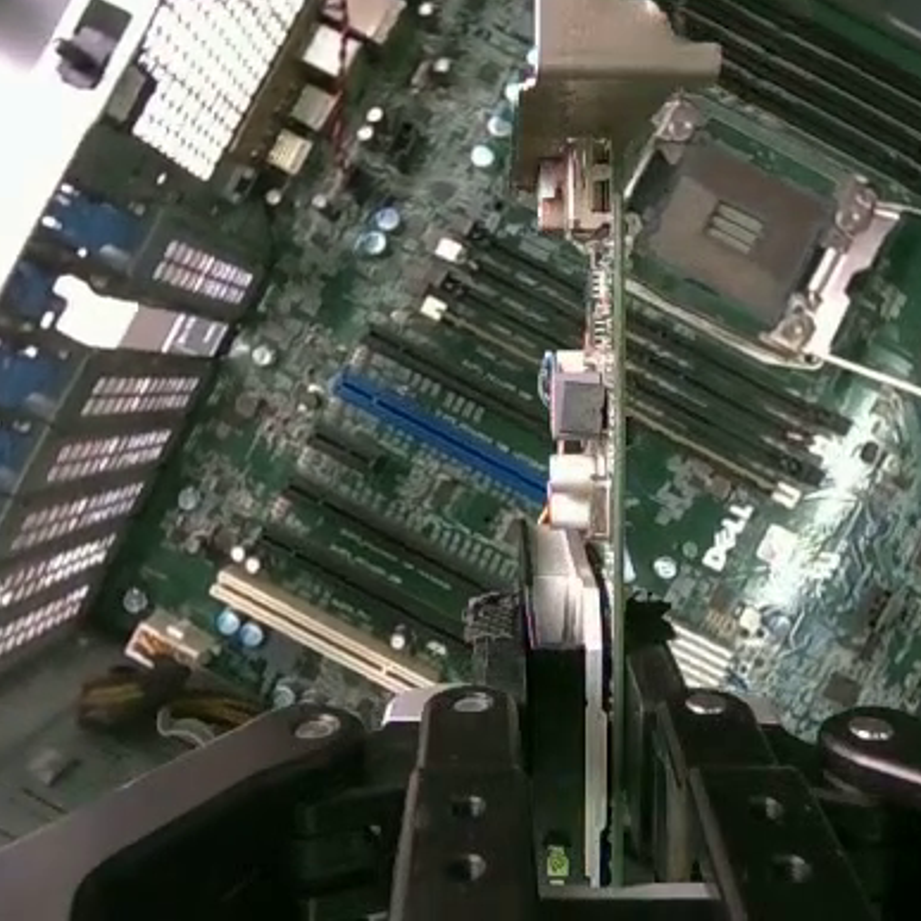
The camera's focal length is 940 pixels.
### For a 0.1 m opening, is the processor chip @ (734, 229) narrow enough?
Yes

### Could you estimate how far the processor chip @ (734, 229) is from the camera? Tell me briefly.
Roughly 0.342 m.

